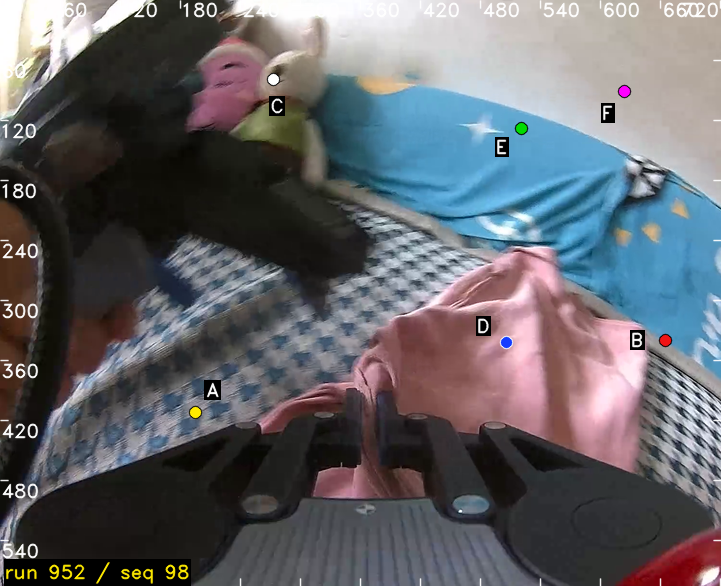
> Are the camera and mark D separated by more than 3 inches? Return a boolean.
true
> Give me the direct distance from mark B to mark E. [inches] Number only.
11.3
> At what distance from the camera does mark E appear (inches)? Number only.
13.9
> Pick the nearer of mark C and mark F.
mark F
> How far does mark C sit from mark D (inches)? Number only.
17.5
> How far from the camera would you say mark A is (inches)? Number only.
7.0
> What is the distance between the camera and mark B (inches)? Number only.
11.1
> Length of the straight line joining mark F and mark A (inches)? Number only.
21.6
